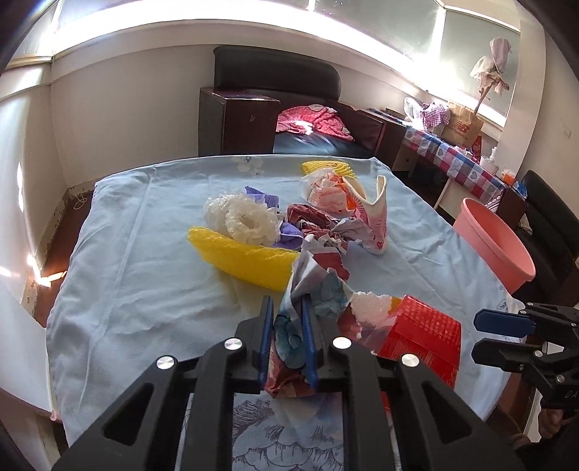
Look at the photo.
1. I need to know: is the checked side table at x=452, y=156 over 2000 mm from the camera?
no
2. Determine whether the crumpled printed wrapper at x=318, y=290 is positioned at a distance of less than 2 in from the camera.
no
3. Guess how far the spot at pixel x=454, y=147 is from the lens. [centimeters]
119.7 cm
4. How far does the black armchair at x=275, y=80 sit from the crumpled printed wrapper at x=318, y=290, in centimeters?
127.0 cm
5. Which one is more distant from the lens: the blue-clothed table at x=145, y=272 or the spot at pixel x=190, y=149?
the spot at pixel x=190, y=149
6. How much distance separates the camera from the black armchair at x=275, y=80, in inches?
38.5 in
